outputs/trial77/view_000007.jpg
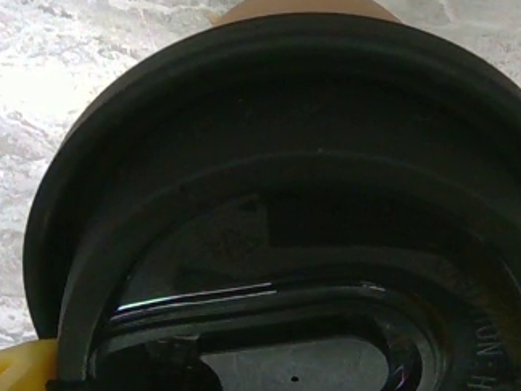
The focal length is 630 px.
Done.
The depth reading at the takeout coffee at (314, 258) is seventy-eight millimetres.
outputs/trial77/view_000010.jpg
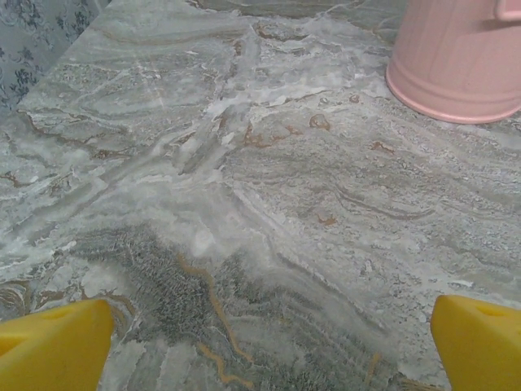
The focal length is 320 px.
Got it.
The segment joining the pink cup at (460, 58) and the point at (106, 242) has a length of two hundred fifteen millimetres.
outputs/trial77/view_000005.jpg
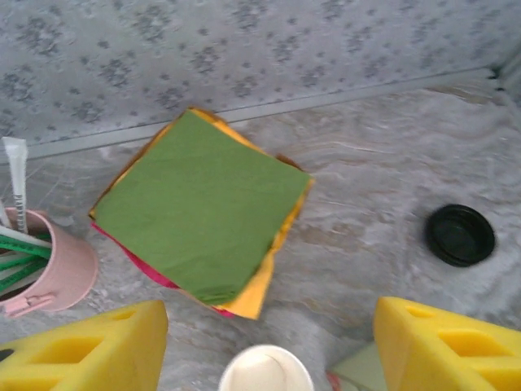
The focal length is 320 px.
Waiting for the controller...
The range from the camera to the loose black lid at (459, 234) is four hundred fifty-eight millimetres.
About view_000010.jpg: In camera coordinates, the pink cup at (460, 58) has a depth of one hundred seventy-one millimetres.
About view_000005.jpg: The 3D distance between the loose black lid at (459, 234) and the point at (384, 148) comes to one hundred seventy-two millimetres.
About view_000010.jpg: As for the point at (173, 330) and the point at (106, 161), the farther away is the point at (106, 161).
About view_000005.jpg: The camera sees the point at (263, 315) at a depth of four hundred nine millimetres.
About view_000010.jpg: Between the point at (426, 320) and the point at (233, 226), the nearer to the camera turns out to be the point at (426, 320).
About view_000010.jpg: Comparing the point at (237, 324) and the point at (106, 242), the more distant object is the point at (106, 242).
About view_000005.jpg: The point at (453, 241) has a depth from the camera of four hundred fifty-one millimetres.
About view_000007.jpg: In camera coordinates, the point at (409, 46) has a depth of seventy-eight millimetres.
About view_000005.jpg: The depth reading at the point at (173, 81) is four hundred forty-eight millimetres.
